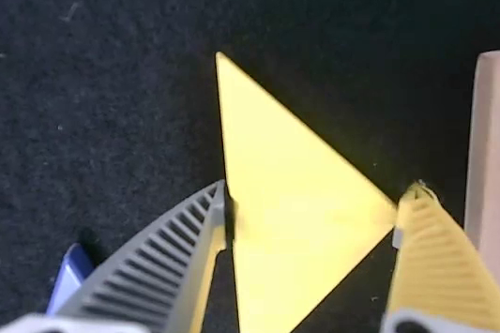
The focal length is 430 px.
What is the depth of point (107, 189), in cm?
11.7
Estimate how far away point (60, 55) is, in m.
0.10
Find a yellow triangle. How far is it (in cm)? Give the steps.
Location: (311, 216)
Endpoints: (235, 206), (382, 193)
Apparent size = √((382 − 235)² + (206 − 193)²) = 148 px
Actual size ≈ 3.9 cm
Distance = focal length × actual size / apparent size = 430 × 3.9 / 148 = 11.3 cm
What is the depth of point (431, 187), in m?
0.12
